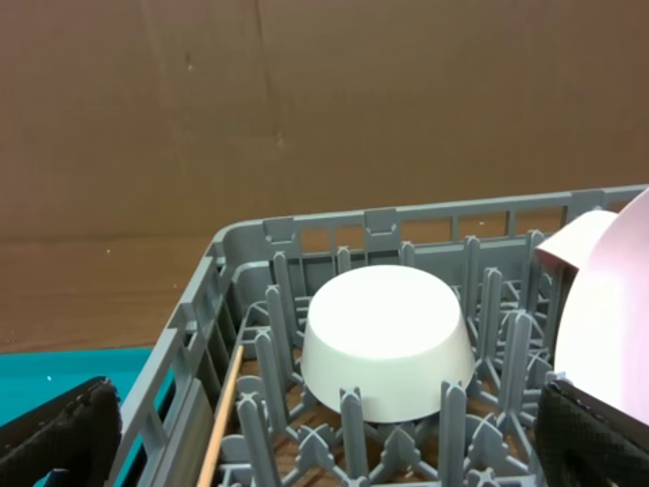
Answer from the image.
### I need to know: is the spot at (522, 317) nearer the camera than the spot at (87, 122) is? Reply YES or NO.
YES.

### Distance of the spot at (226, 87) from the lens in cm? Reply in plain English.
Approximately 57.4 centimetres.

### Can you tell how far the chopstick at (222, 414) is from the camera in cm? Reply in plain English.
The camera is 29.8 centimetres from the chopstick at (222, 414).

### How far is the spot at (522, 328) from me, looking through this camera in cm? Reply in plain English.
Roughly 26.2 centimetres.

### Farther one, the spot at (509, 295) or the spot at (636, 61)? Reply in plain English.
The spot at (636, 61).

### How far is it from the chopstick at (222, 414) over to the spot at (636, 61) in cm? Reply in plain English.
About 58.9 centimetres.

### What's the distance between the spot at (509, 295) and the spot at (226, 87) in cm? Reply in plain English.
~42.7 centimetres

